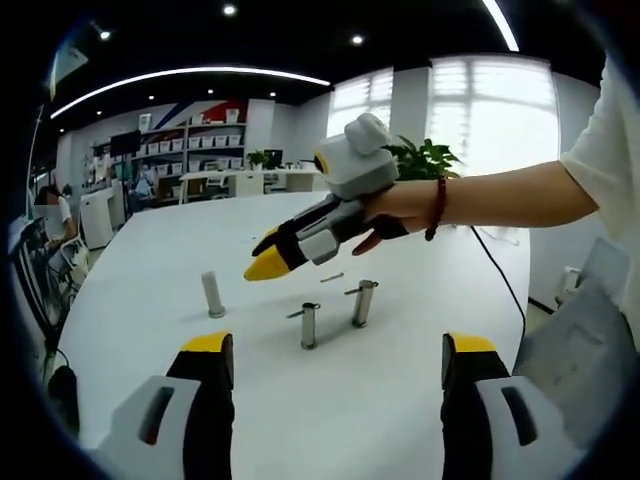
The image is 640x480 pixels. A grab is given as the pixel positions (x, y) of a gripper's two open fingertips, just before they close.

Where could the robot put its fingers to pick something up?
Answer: [[346, 309], [384, 298]]

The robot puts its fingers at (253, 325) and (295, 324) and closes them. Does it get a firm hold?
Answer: No

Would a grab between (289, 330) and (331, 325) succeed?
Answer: Yes

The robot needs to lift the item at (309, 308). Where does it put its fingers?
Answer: [[289, 327], [331, 326]]

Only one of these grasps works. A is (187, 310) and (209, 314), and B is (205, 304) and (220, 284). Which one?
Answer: B

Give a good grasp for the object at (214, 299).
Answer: [[198, 296], [226, 290]]

